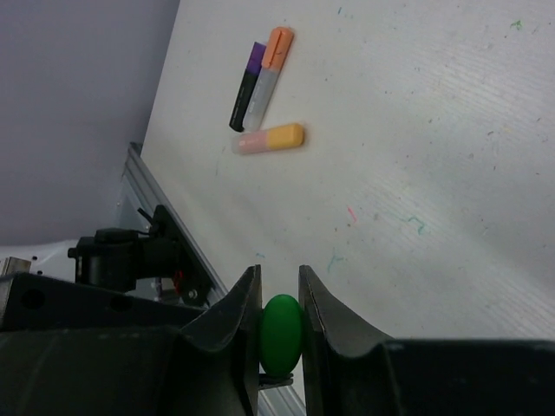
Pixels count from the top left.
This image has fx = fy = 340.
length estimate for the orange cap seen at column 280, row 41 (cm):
4
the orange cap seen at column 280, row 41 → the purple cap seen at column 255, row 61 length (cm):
4
